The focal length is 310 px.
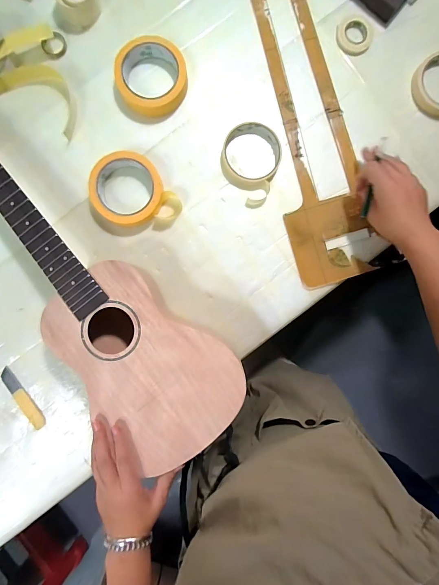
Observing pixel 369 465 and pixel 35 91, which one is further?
pixel 35 91

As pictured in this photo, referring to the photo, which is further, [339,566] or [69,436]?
[69,436]

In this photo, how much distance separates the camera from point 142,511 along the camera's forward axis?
376 millimetres

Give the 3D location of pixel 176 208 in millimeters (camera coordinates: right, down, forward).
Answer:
(-63, -123, 447)

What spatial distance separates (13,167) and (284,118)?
39.4cm

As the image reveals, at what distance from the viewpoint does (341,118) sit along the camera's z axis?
45.8 centimetres

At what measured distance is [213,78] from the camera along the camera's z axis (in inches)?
17.69

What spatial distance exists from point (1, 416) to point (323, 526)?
465 mm

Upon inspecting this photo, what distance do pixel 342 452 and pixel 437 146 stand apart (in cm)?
48.7

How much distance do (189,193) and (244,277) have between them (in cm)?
14.7

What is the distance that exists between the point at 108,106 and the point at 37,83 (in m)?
0.105

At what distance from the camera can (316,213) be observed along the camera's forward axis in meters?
0.458

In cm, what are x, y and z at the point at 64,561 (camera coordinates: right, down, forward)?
(-55.2, 96.0, 108.9)

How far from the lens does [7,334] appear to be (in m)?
0.443

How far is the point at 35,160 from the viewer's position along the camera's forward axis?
0.434 m

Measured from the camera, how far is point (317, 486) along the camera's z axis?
0.218 meters

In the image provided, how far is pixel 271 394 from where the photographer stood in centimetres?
51.5

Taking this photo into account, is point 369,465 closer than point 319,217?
Yes

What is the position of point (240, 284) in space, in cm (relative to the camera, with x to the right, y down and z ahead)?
(3.1, -1.2, 45.4)

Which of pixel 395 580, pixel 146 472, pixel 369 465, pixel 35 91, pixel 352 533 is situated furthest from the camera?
pixel 35 91

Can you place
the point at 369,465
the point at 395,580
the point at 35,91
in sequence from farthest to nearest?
the point at 35,91 → the point at 369,465 → the point at 395,580

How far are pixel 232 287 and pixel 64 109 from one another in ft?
1.147

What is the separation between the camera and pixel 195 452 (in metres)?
0.380
